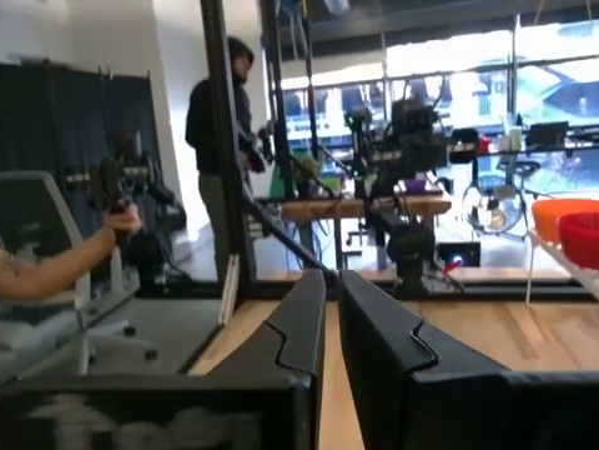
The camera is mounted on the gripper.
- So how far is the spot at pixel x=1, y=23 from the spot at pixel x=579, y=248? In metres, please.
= 3.26
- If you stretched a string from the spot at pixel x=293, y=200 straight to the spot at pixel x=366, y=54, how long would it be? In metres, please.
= 3.17
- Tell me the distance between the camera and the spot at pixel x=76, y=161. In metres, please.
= 2.80
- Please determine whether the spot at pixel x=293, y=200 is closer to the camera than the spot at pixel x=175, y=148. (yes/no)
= Yes.
